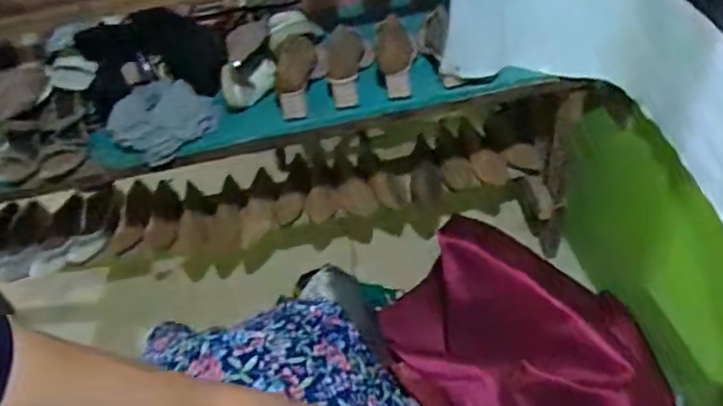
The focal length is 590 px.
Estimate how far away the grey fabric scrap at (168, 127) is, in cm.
113.8
